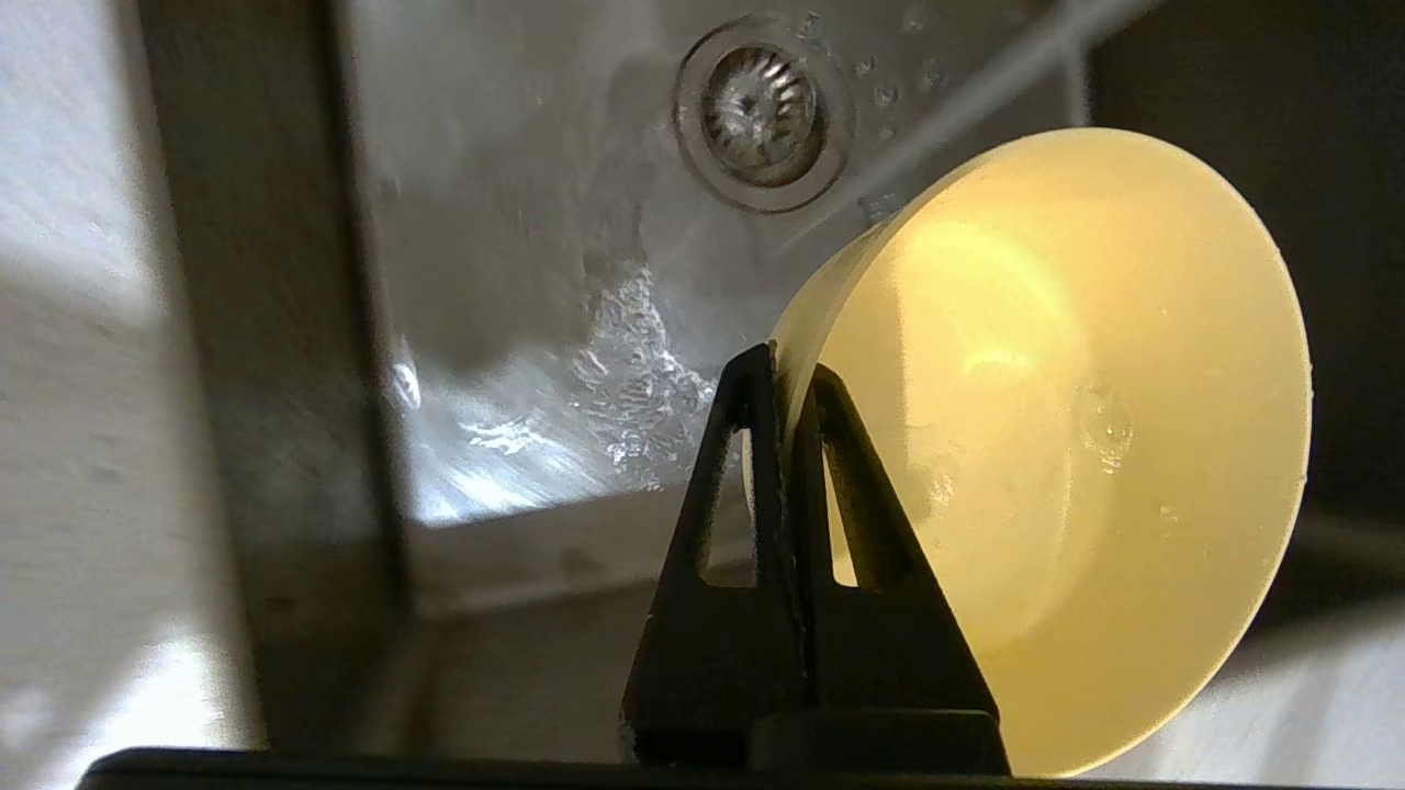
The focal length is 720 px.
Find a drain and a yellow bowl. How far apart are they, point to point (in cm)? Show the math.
Drain: at (763, 113), depth ≈ 45.2 cm
Yellow bowl: at (1051, 325), depth ≈ 17.1 cm
Gap across the image ≈ 17.0 cm
Depth gap = 45.2 - 17.1 = 28.1 cm
Total distance = √(gap across the image² + depth gap²) = √(17.0² + 28.1²) = 32.8 cm
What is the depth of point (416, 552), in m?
0.388
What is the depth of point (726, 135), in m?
0.446
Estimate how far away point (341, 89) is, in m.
0.381
